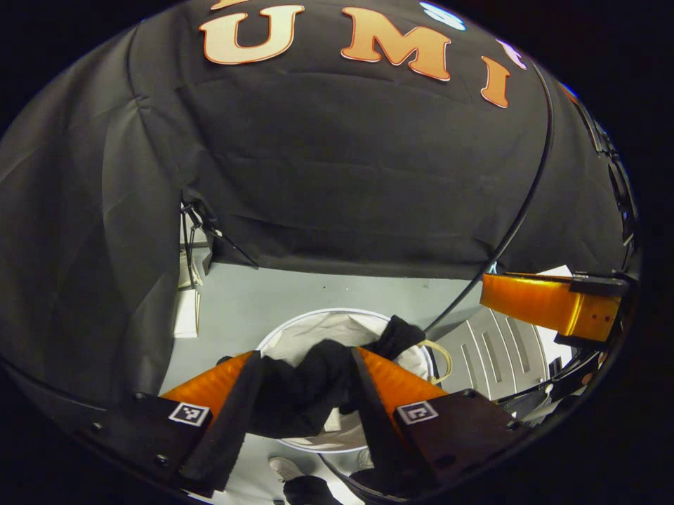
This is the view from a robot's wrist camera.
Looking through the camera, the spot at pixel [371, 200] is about 0.827m away.
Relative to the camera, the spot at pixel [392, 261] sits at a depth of 1.094m.
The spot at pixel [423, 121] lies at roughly 0.580m from the camera.
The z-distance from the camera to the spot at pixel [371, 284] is 1.158m.
